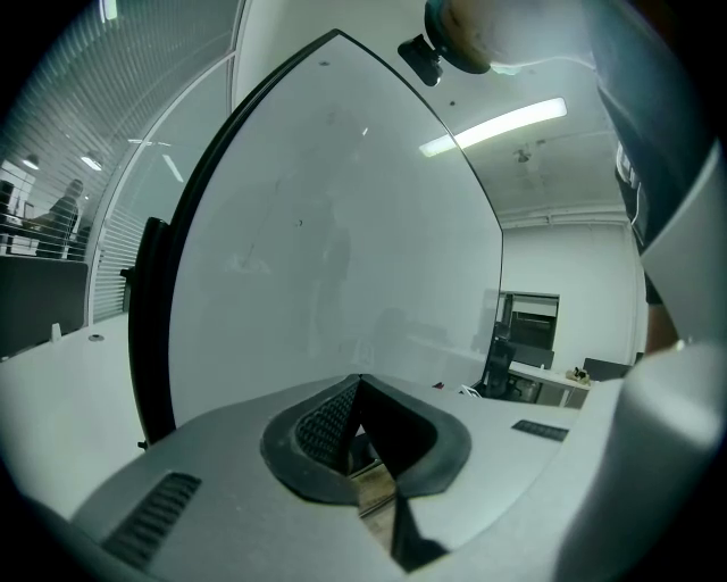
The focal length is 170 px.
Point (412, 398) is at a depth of 73 millimetres.
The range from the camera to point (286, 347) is 165 millimetres.
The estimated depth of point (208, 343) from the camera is 120 millimetres.
